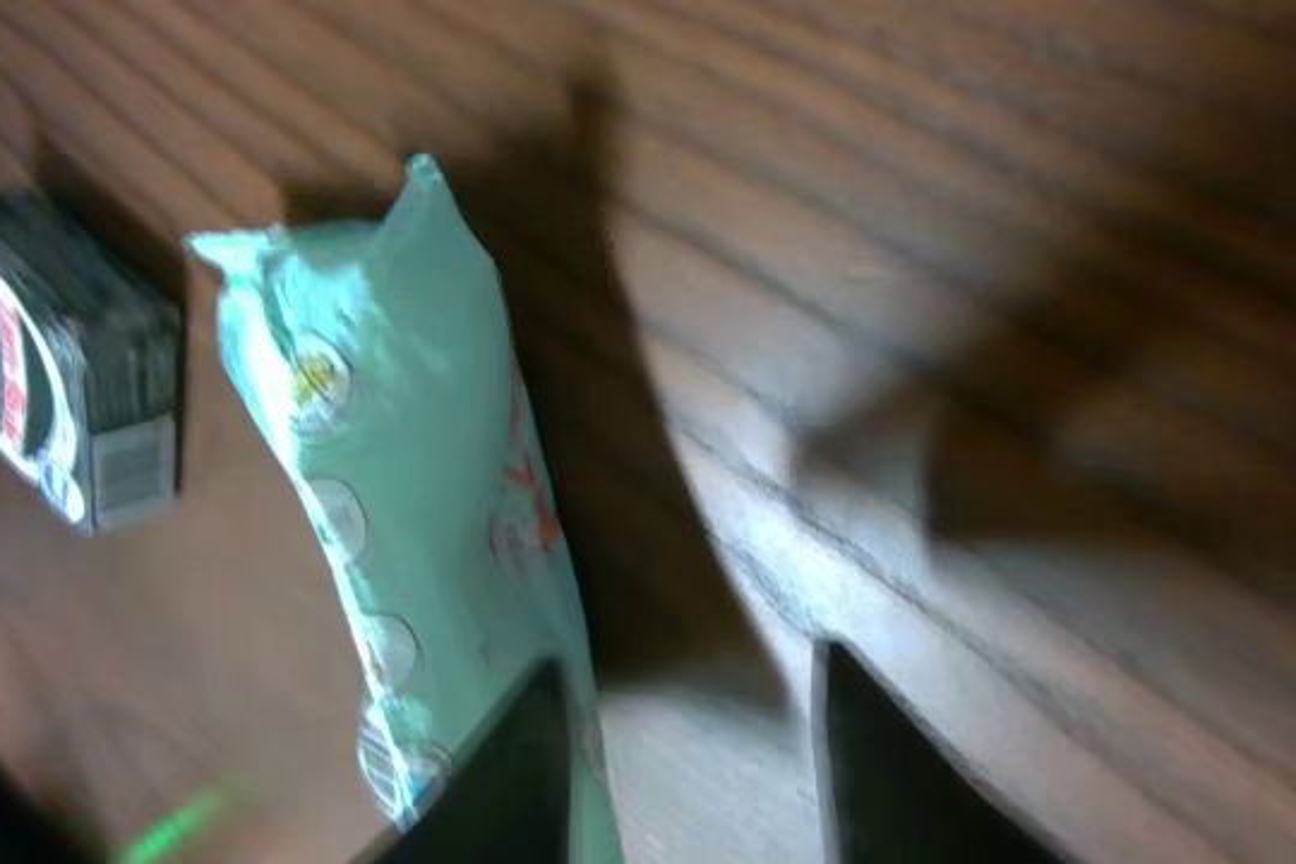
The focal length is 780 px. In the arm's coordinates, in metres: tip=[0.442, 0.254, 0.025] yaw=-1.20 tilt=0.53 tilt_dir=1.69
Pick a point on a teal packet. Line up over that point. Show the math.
Teal packet: at (363, 332)
Where the gripper would land: (776, 598)
Error right in the picture ≈ -0.043 m
Error up in the picture ≈ 0.044 m
Picture right, in the arm's axes = (cos(yaw), sin(yaw)) = (cos(-1.20), sin(-1.20)) = (0.362, -0.932)
Picture up, in the arm's axes = (-sin(yaw), cos(yaw)) = (0.932, 0.362)
Move = error right * picture right + error up * picture up = -0.043 * (0.362, -0.932) + 0.044 * (0.932, 0.362) = (0.025, 0.056) m
Target = tip + move = (0.442, 0.254) + (0.025, 0.056) = (0.467, 0.310) m
Distance to move = sqrt(0.025^2 + 0.056^2) = 0.061 m
Lined up already (within 0.02 m)? 0.061 >= 0.02, so no
